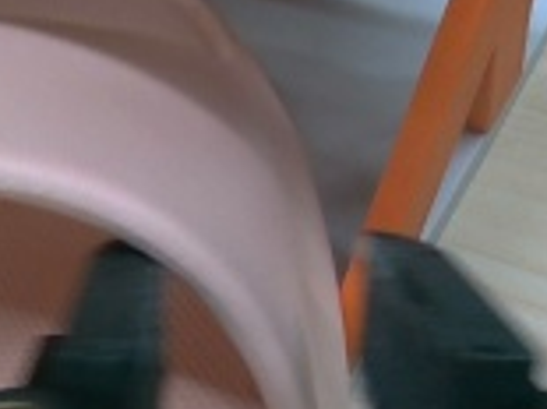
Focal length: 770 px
The grey base plate located at (333, 33) is how far from the camera?
I'd estimate 27 cm.
Point (386, 216) — depth?
Somewhere near 15 cm.
How far does the camera sit from point (488, 40)?
The camera is 17 cm from point (488, 40).
Depth-wise, which is further back, point (509, 1) or point (488, 266)?
That would be point (488, 266).
how far away is point (132, 361) from the camera in this shot
I'd say 7 cm.
